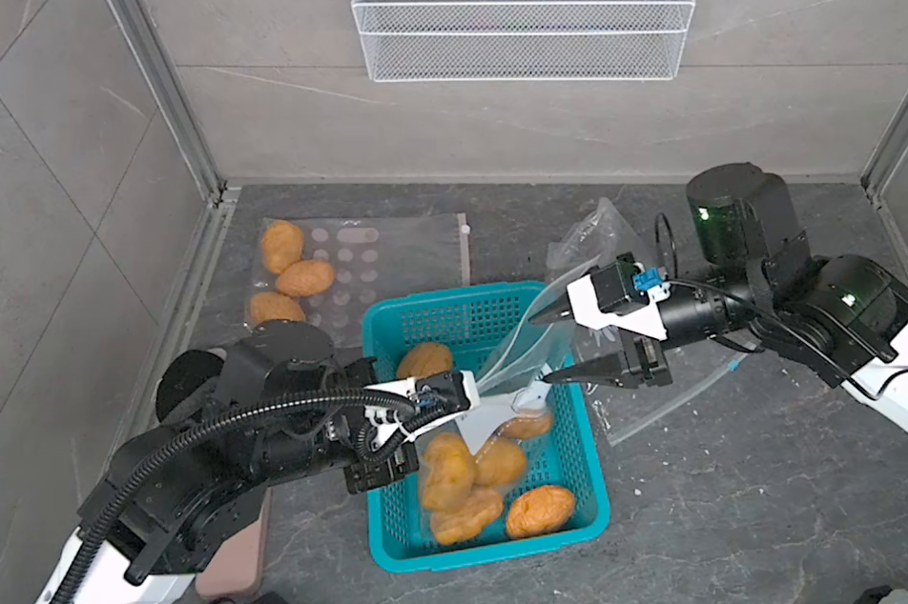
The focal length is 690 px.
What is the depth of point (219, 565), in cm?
80.6
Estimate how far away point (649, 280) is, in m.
0.472
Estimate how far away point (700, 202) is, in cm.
50.8
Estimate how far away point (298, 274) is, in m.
1.046
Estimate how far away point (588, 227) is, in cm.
102.6
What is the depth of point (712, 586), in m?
0.816
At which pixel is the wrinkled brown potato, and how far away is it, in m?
(283, 240), 1.085 m
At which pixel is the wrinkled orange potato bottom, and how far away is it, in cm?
(542, 511), 80.9 cm
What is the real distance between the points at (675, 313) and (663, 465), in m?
0.446
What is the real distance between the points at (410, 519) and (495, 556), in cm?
13.7
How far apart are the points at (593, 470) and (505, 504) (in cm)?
11.6
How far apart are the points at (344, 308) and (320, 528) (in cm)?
32.8
